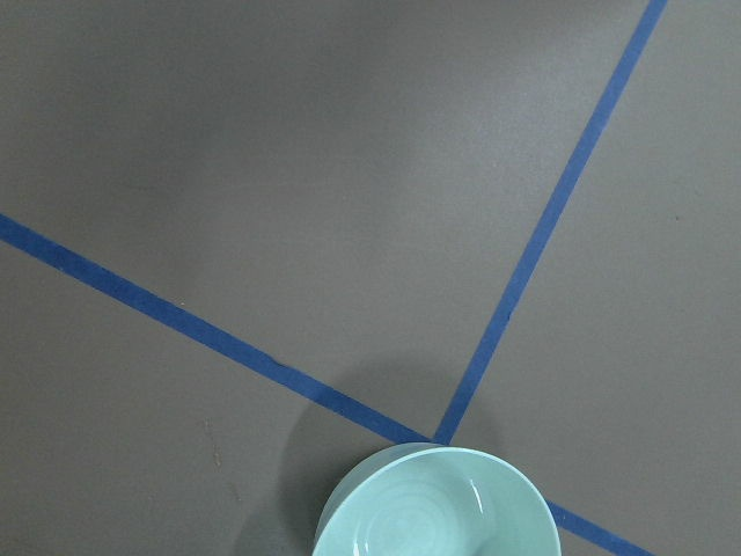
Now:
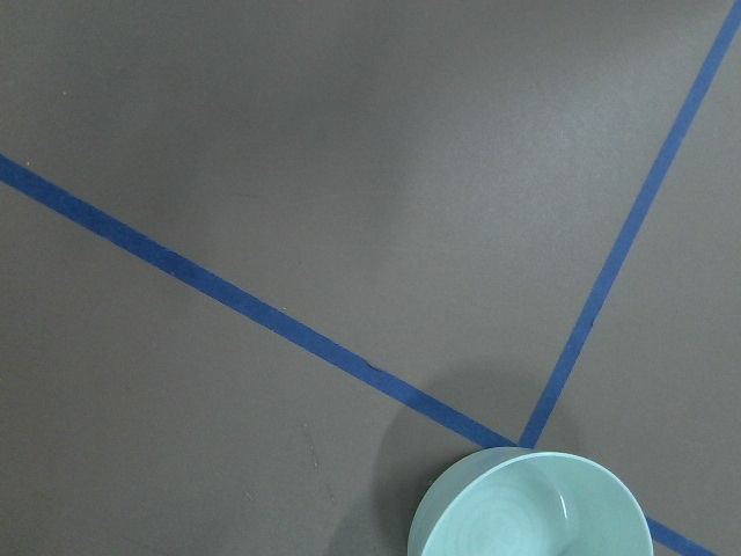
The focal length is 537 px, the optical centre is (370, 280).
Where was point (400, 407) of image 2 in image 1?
[307, 403]
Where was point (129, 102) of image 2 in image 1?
[13, 90]
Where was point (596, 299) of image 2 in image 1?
[514, 291]
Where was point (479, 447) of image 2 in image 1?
[391, 443]
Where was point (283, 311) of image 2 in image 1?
[181, 306]
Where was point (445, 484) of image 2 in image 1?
[348, 482]
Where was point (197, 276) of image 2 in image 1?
[88, 270]
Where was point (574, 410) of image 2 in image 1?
[491, 405]
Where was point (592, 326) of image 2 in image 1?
[509, 318]
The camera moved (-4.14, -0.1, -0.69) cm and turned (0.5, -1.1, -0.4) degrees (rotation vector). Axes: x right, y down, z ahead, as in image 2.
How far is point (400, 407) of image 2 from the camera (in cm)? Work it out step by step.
Same point in image 1: (307, 403)
Lens distortion: small
With the camera's turn undone = (307, 403) rotated by (-0.5, 1.1, 0.4) degrees = (316, 407)
Parallax in x = 316 − 400 = -84 px
Pixels from centre = 316 − 370 = -54 px
Depth = (focal length × move right − pixels from centre × move ahead) ÷ parallax = (537 × (-4.14) − (-54) × (-0.69)) ÷ (-84) = (-2223.18 − 37.26) ÷ (-84) = -2260.44 ÷ (-84) = 26.9 cm
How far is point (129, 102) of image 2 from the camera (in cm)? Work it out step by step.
Same point in image 1: (13, 90)
Lens distortion: small
With the camera's turn undone = (13, 90) rotated by (-0.5, 1.1, 0.4) degrees = (30, 95)
Parallax in x = 30 − 129 = -99 px
Pixels from centre = 30 − 370 = -340 px
Depth = (focal length × move right − pixels from centre × move ahead) ÷ parallax = (537 × (-4.14) − (-340) × (-0.69)) ÷ (-99) = (-2223.18 − 234.6) ÷ (-99) = -2457.78 ÷ (-99) = 24.8 cm
